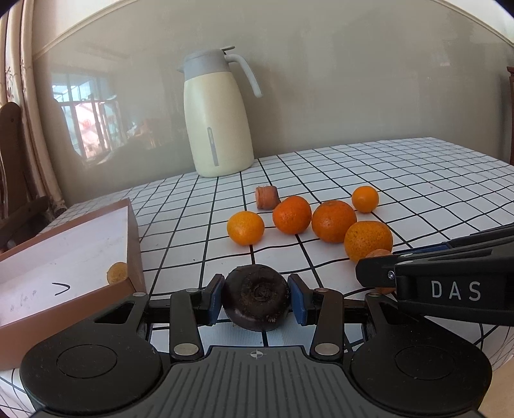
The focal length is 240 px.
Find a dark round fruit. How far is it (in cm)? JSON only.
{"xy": [254, 294], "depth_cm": 12.9}
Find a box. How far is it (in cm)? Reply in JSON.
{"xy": [54, 283], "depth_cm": 21.2}
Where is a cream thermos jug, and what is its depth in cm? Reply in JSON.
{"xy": [217, 122], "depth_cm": 43.4}
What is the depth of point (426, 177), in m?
0.313
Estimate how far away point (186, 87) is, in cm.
41.8
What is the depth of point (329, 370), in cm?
5.1
